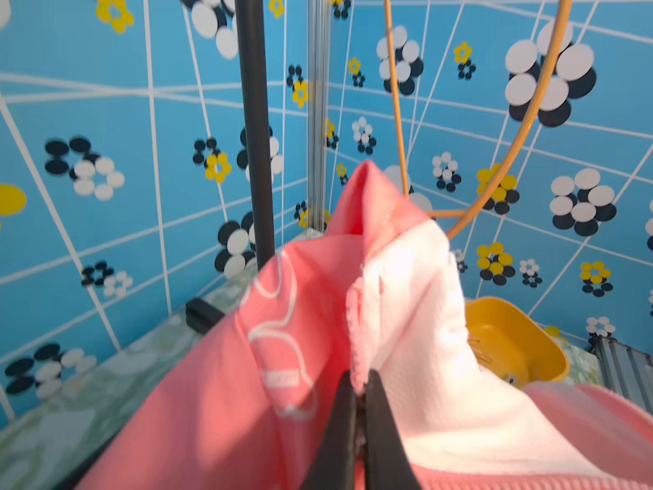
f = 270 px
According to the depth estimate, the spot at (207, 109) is 490 mm from the camera.
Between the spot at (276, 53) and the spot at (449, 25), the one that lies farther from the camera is the spot at (276, 53).
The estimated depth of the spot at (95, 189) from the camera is 412 mm.
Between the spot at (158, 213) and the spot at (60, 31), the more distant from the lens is the spot at (158, 213).
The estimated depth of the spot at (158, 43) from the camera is 399 mm.
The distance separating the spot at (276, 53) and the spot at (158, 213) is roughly 367 mm.
